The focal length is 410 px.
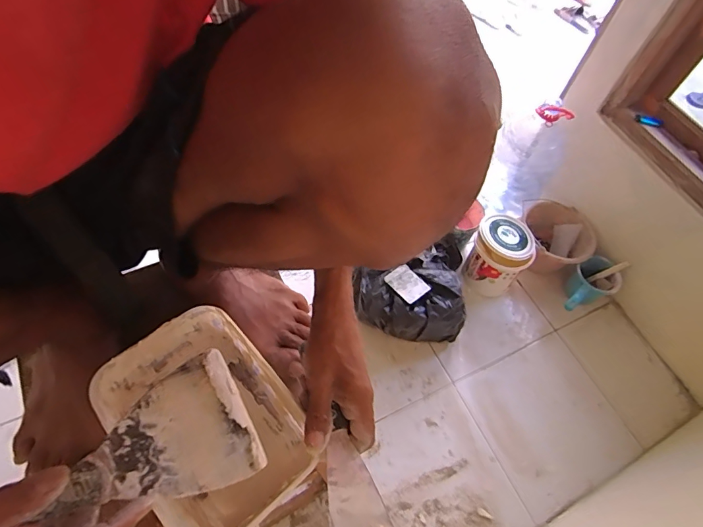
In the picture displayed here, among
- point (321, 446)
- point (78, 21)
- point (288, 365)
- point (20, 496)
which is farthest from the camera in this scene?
point (288, 365)

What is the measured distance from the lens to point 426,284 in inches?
44.16

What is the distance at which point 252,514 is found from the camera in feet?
1.339

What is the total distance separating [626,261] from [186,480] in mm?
1400

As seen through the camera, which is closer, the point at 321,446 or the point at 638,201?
the point at 321,446

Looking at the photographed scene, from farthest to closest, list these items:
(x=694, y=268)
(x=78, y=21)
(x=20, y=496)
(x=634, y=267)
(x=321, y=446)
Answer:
(x=634, y=267) > (x=694, y=268) > (x=321, y=446) > (x=20, y=496) > (x=78, y=21)

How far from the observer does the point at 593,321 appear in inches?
54.15

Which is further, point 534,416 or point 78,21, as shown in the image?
point 534,416

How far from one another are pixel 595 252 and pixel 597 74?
0.557m

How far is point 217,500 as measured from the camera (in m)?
0.412

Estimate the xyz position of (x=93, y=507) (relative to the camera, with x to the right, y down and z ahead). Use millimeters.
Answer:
(-173, 164, 283)

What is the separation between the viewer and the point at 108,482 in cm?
28.2

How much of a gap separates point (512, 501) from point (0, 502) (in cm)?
111.8

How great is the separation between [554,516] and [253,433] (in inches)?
42.92

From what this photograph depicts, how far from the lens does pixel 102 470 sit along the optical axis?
283 millimetres

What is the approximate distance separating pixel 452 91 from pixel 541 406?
1259mm

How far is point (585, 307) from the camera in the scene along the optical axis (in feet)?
4.433

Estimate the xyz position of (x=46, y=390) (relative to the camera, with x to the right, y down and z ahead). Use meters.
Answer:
(-0.304, 0.128, 0.424)

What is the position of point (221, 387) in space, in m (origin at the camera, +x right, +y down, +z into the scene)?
(-0.097, 0.093, 0.313)

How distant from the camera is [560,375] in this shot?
122.7cm

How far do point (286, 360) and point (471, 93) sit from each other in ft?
1.264

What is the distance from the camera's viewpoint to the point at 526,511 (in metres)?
1.042

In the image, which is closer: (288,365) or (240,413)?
(240,413)
